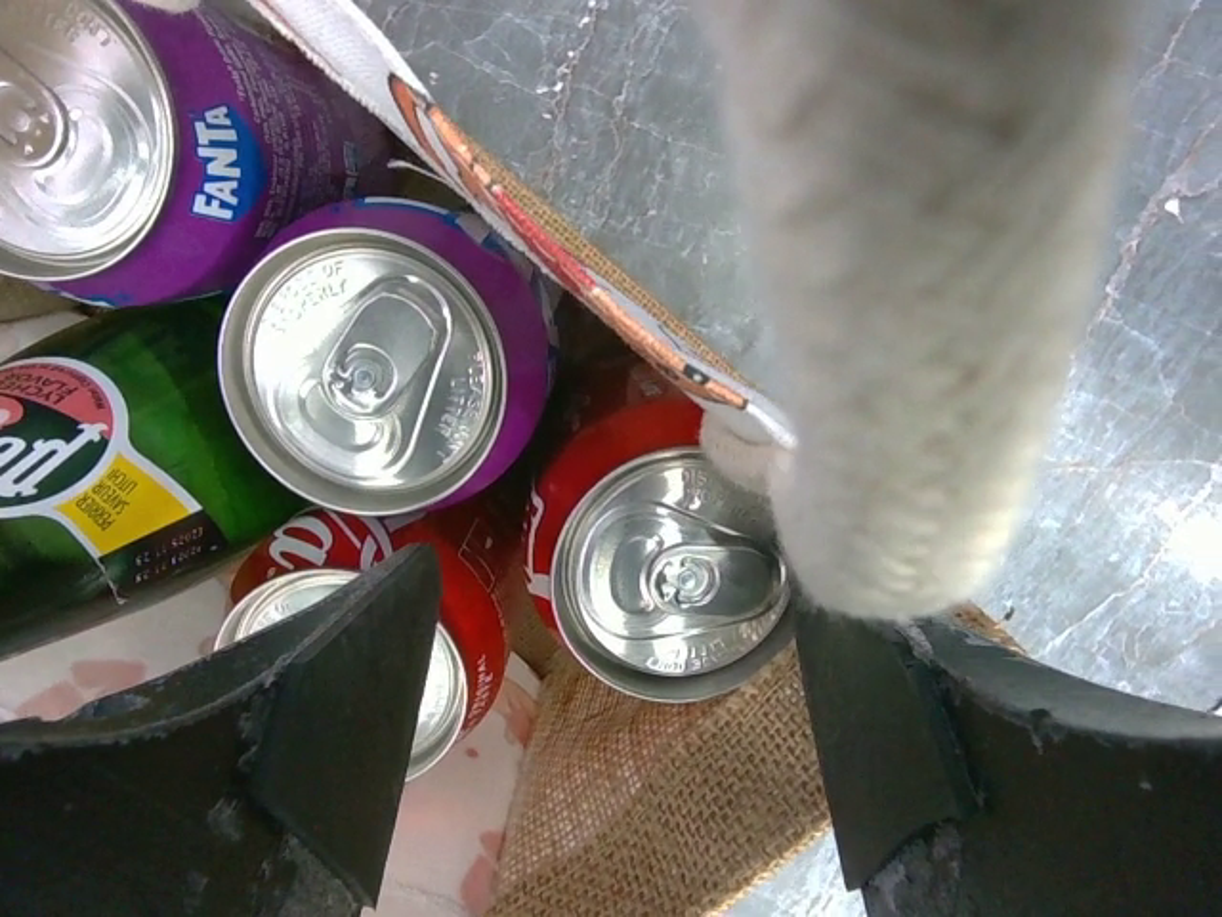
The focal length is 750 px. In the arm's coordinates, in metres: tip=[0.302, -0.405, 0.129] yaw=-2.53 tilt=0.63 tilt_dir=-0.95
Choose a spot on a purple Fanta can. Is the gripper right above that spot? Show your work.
Purple Fanta can: pixel (373, 363)
Going straight down, the gripper lands at: (611, 553)
Gap right in the picture ~ -0.044 m
Gap up in the picture ~ 0.038 m
Picture right, in the arm's axes = (cos(yaw), sin(yaw)) = (cos(-2.53), sin(-2.53)) = (-0.819, -0.574)
Picture up, in the arm's axes = (-sin(yaw), cos(yaw)) = (0.574, -0.819)
Move = gap right * picture right + gap up * picture up = -0.044 * (-0.819, -0.574) + 0.038 * (0.574, -0.819) = (0.058, -0.006) m
Goal = tip + move = (0.302, -0.405) + (0.058, -0.006) = (0.360, -0.411) m
Distance to move = sqrt(0.058**2 + (-0.006)**2) = 0.058 m
Lined up (within 0.02 m)? 0.058 >= 0.02, so no
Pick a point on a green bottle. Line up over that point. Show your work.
Green bottle: pixel (96, 478)
Going straight down, the gripper lands at: (611, 553)
Gap right in the picture ~ -0.098 m
Gap up in the picture ~ 0.017 m
Picture right, in the arm's axes = (cos(yaw), sin(yaw)) = (cos(-2.53), sin(-2.53)) = (-0.819, -0.574)
Picture up, in the arm's axes = (-sin(yaw), cos(yaw)) = (0.574, -0.819)
Move = gap right * picture right + gap up * picture up = -0.098 * (-0.819, -0.574) + 0.017 * (0.574, -0.819) = (0.090, 0.042) m
Goal = tip + move = (0.302, -0.405) + (0.090, 0.042) = (0.392, -0.363) m
Distance to move = sqrt(0.090**2 + 0.042**2) = 0.099 m
Lined up to begin with (within 0.02 m)? 0.099 >= 0.02, so no
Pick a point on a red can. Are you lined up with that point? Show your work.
Red can: pixel (669, 570)
Going straight down, the gripper lands at: (611, 553)
Gap right in the picture ~ 0.012 m
Gap up in the picture ~ -0.002 m
Picture right, in the arm's axes = (cos(yaw), sin(yaw)) = (cos(-2.53), sin(-2.53)) = (-0.819, -0.574)
Picture up, in the arm's axes = (-sin(yaw), cos(yaw)) = (0.574, -0.819)
Move = gap right * picture right + gap up * picture up = 0.012 * (-0.819, -0.574) + (-0.002) * (0.574, -0.819) = (-0.011, -0.005) m
Goal = tip + move = (0.302, -0.405) + (-0.011, -0.005) = (0.291, -0.410) m
Distance to move = sqrt((-0.011)**2 + (-0.005)**2) = 0.012 m
Lined up (within 0.02 m)? 0.012 < 0.02, so yes
